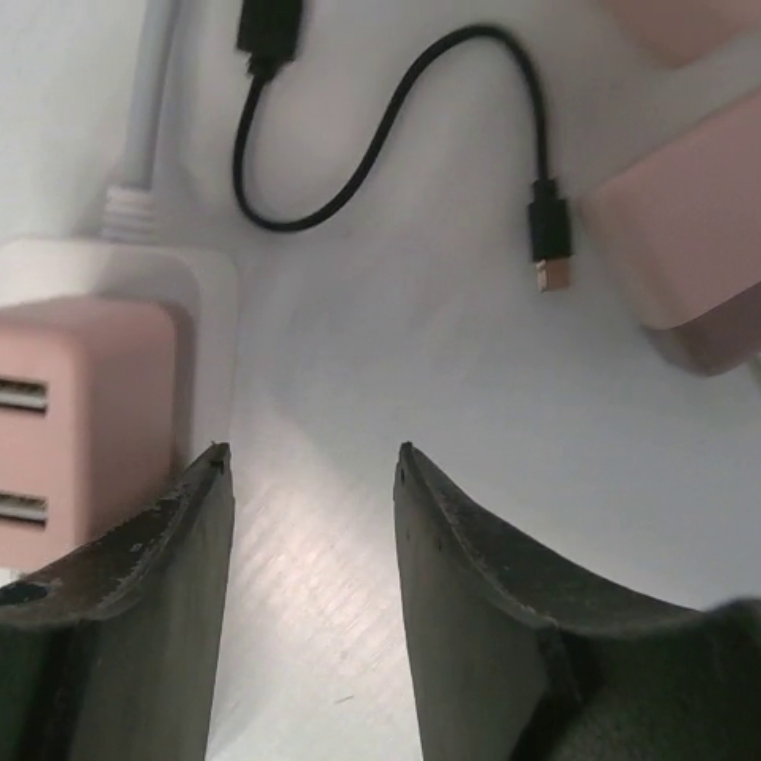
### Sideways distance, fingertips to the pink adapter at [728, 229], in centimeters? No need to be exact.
8 centimeters to the right

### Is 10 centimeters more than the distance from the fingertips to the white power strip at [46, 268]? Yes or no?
yes

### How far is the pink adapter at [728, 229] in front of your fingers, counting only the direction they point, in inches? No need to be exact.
1 inch

